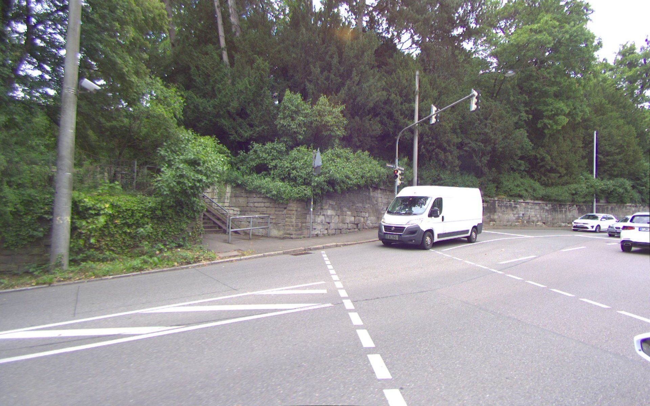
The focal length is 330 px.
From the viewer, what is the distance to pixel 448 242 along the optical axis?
1415cm

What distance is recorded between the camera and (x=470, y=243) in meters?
14.1

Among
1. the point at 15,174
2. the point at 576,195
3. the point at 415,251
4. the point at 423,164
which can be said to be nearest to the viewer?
the point at 15,174

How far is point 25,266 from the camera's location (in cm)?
821

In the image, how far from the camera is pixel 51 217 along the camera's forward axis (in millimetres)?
8103

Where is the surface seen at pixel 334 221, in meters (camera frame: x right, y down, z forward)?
(0.34, 0.74, 15.56)

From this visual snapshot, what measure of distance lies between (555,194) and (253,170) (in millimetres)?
27307

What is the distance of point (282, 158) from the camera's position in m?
16.8

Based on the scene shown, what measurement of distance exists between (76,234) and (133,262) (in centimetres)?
175

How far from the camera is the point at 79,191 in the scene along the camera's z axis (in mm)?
10224

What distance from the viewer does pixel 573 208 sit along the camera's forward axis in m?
31.6

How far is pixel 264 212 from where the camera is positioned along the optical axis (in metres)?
14.1

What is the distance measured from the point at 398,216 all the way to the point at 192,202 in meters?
7.66

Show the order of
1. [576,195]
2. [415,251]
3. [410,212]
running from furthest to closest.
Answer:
[576,195] > [410,212] > [415,251]

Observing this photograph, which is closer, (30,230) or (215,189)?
(30,230)

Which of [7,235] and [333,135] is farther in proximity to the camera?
[333,135]

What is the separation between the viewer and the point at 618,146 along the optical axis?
111 feet

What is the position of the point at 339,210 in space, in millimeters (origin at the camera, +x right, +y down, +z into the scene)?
(571, 218, 15812)

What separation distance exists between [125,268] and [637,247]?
63.4 ft

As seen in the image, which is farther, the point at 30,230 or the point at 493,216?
the point at 493,216

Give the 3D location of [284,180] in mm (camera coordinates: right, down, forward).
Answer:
(-1817, -1010, 14253)

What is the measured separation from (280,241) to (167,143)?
5263 millimetres

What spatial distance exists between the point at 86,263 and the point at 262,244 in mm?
5068
